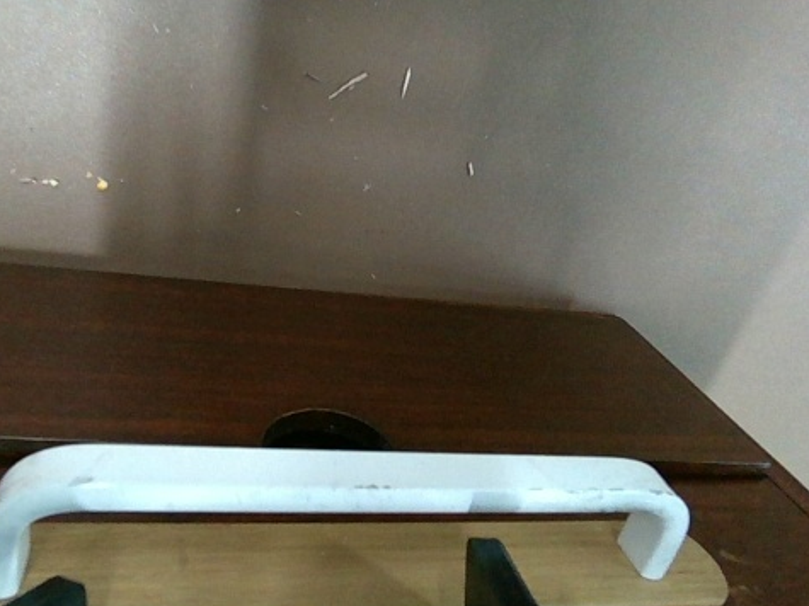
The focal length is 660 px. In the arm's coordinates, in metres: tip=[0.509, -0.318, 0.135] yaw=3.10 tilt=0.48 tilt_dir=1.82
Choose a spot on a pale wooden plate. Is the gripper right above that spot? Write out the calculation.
Pale wooden plate: at (275, 571)
Going straight down, the gripper lands at: (272, 554)
Error right in the picture ≈ 0.000 m
Error up in the picture ≈ 0.009 m (measured parallel to the ground, though from here the point appears below the landing spot)
Picture right, in the arm's axes = (cos(yaw), sin(yaw)) = (cos(3.10), sin(3.10)) = (-0.999, 0.042)
Picture up, in the arm's axes = (-sin(yaw), cos(yaw)) = (-0.042, -0.999)
Move = error right × picture right + error up × picture up = 0.000 × (-0.999, 0.042) + 0.009 × (-0.042, -0.999) = (0.000, -0.009) m
Goal = tip + move = (0.509, -0.318) + (0.000, -0.009) = (0.509, -0.327) m
Length of the move = √(0.000² + (-0.009)²) = 0.009 m
Lined up (within 0.02 m)? 0.009 < 0.02, so yes
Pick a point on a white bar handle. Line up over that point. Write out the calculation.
White bar handle: at (326, 482)
Going straight down, the gripper lands at: (272, 554)
Error right in the picture ≈ 0.013 m
Error up in the picture ≈ 0.034 m
Picture right, in the arm's axes = (cos(yaw), sin(yaw)) = (cos(3.10), sin(3.10)) = (-0.999, 0.042)
Picture up, in the arm's axes = (-sin(yaw), cos(yaw)) = (-0.042, -0.999)
Move = error right × picture right + error up × picture up = 0.013 × (-0.999, 0.042) + 0.034 × (-0.042, -0.999) = (-0.014, -0.033) m
Goal = tip + move = (0.509, -0.318) + (-0.014, -0.033) = (0.495, -0.351) m
Length of the move = √((-0.014)² + (-0.033)²) = 0.036 m
Lined up before moving (within 0.02 m)? 0.036 ≥ 0.02, so no
